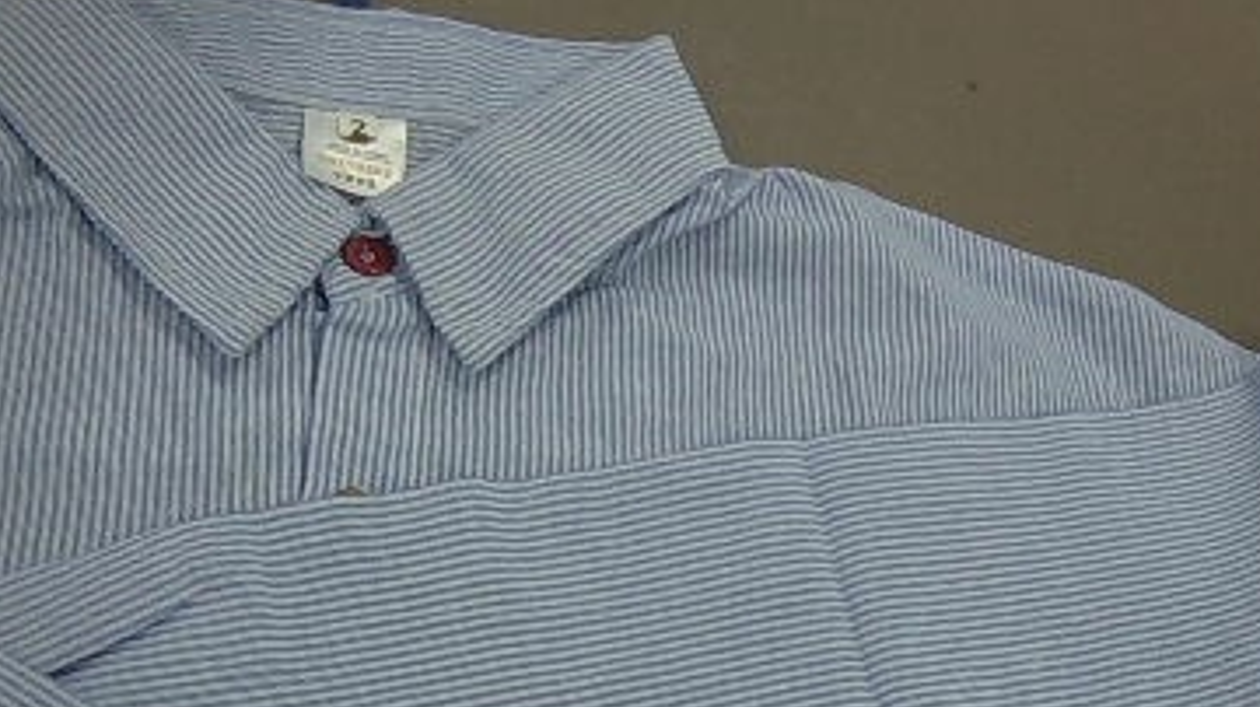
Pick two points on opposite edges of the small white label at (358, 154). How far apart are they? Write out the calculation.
Real span ~ 2.7 cm
Endpoints: (302, 154), (407, 154)
Span in the image = 407 - 302 = 105 px
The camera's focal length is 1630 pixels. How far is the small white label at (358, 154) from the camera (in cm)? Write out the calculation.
Depth = focal length * real span / span in the image = 1630 * 2.7 / 105 = 41.9 cm
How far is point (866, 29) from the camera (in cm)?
48.9
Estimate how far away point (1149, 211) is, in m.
0.490
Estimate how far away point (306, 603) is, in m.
0.358
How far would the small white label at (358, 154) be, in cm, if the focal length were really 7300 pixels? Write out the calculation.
Depth = focal length * real span / span in the image = 7300 * 2.7 / 105 = 187.7 cm
